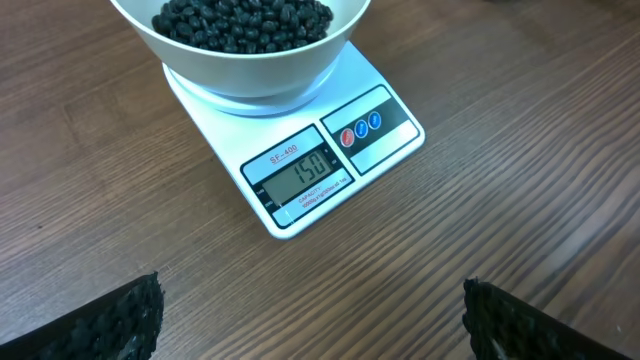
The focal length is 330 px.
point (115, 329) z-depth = 7.5 centimeters.
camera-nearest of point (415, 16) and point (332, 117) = Point (332, 117).
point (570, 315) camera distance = 24.9 centimeters.
